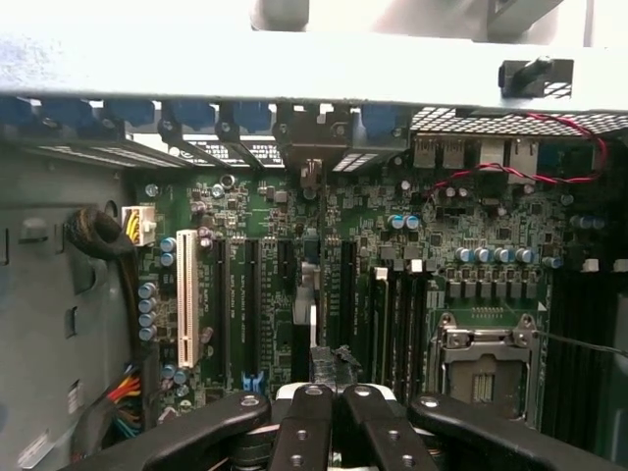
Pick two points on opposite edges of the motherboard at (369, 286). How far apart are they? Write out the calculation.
Actual size ≈ 27.1 cm
Opposite edges: (143, 283), (551, 289)
Apparent size = √((551 − 143)² + (289 − 283)²) = 408 px
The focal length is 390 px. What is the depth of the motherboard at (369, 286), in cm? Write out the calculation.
Depth = focal length × actual size ÷ apparent size = 390 × 27.1 ÷ 408 = 25.9 cm
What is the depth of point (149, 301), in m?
0.243
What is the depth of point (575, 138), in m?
0.216
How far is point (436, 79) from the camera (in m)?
0.097
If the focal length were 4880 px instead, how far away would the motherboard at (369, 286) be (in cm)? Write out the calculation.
Depth = focal length × actual size ÷ apparent size = 4880 × 27.1 ÷ 408 = 324.1 cm
